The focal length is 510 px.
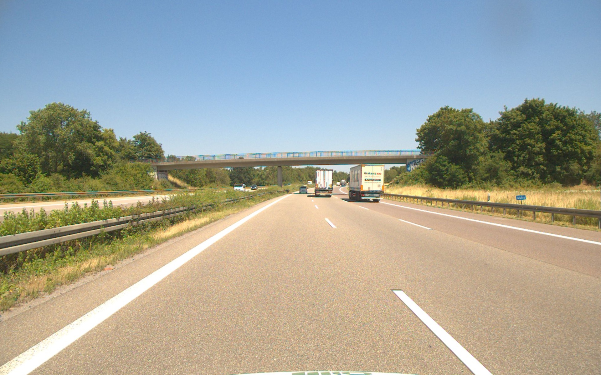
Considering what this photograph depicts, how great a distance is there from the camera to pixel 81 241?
11159mm

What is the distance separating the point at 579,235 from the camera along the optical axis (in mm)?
17303

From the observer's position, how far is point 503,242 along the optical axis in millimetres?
14586

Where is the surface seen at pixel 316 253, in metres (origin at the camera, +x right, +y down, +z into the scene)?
(0.26, 1.52, 11.60)

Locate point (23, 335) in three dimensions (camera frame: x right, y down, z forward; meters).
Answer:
(-2.82, 1.44, 5.05)

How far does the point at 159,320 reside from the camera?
18.9 ft

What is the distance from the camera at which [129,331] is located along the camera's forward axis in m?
5.33

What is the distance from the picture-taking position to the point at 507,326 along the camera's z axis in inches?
222

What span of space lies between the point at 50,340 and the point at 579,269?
925 centimetres

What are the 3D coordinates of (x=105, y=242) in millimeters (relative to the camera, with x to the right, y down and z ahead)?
(-5093, 1415, 12894)

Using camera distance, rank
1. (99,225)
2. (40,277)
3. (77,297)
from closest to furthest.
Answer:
(77,297) < (40,277) < (99,225)

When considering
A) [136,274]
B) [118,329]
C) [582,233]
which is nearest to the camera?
[118,329]

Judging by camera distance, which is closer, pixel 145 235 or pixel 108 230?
pixel 108 230

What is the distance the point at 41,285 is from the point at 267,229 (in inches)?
412

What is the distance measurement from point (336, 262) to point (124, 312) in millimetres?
4956

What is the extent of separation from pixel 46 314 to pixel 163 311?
52.7 inches

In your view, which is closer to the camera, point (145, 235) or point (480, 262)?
point (480, 262)

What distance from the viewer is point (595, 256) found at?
1183 cm

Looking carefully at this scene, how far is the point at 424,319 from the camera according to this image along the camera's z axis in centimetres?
582

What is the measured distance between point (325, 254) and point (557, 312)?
578 cm

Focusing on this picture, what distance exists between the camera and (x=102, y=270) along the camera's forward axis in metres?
9.22

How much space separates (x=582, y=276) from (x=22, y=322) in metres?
8.76

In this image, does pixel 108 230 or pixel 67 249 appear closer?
pixel 67 249
